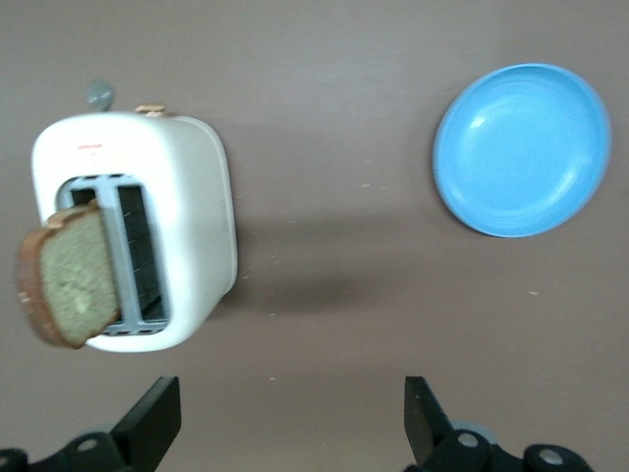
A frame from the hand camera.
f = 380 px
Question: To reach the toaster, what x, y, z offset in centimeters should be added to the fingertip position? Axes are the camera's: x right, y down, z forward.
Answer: (-12.8, -12.4, 15.3)

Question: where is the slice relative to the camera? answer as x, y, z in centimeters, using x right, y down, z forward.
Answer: (-19.6, 3.5, 29.4)

